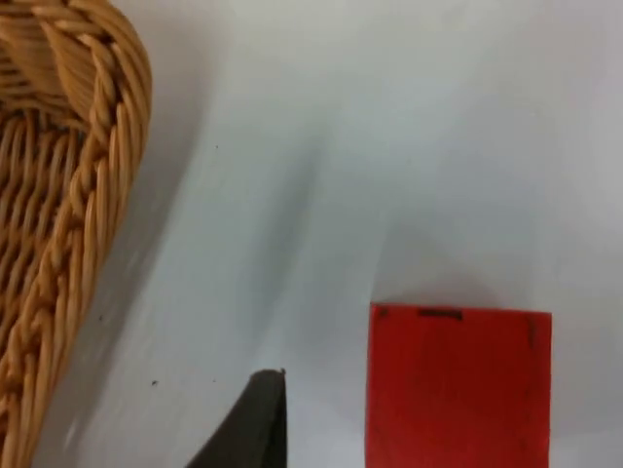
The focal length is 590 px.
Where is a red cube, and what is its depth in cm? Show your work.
Position in the image: (458, 385)
Opposite edges: (367, 385), (550, 388)
Apparent size = √((550 − 367)² + (388 − 385)²) = 183 px
True size ≈ 4.9 cm
Distance = focal length × true size / apparent size = 590 × 4.9 / 183 = 15.8 cm
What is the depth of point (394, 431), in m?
0.17
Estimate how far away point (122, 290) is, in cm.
22.7
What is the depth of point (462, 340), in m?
0.17
